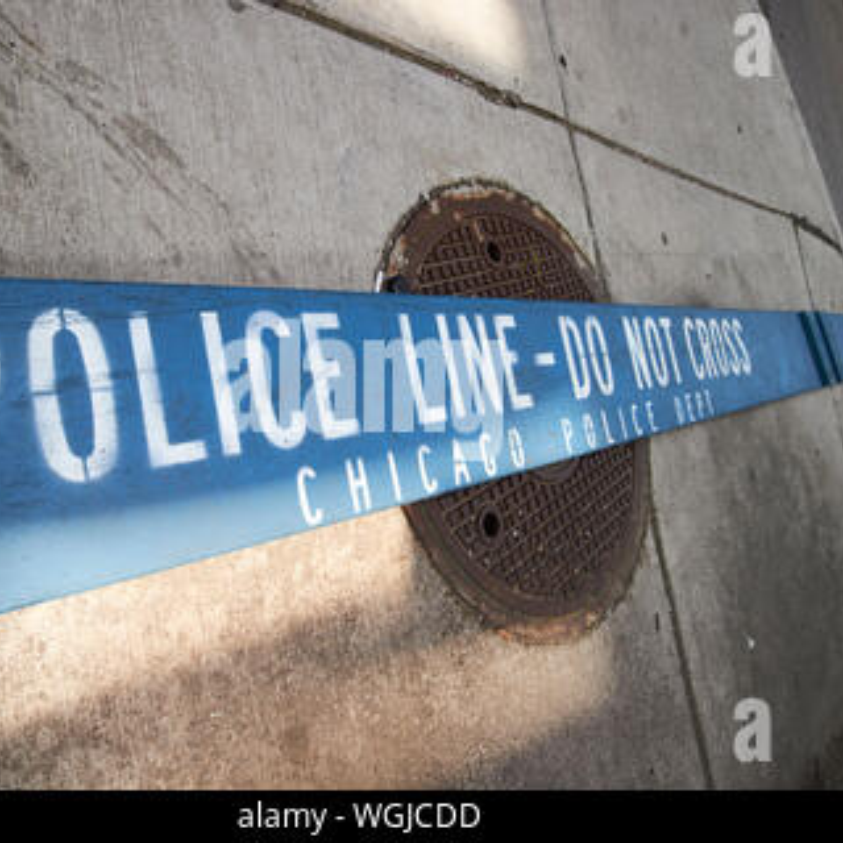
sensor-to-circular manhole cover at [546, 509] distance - 109.3 centimetres
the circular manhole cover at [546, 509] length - 64.0 centimetres
